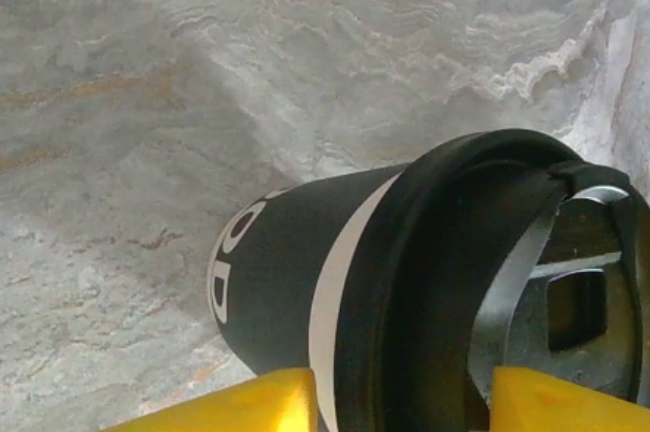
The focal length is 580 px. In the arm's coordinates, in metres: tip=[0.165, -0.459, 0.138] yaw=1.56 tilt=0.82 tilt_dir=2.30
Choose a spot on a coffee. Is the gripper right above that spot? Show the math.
Coffee: pixel (277, 272)
Where the gripper would land: (384, 394)
Gap right in the image ≈ 0.004 m
Gap up in the image ≈ 0.017 m
Image right, in the arm's axes = (cos(yaw), sin(yaw)) = (cos(1.56), sin(1.56)) = (0.011, 1.000)
Image up, in the arm's axes = (-sin(yaw), cos(yaw)) = (-1.000, 0.011)
Move = gap right · image right + gap up · image up = 0.004 · (0.011, 1.000) + 0.017 · (-1.000, 0.011) = (-0.017, 0.004) m
New position = tip + move = (0.165, -0.459) + (-0.017, 0.004) = (0.148, -0.455) m
Length of the move = √((-0.017)² + 0.004²) = 0.017 m
Lined up (within 0.02 m)? 0.017 < 0.02, so yes
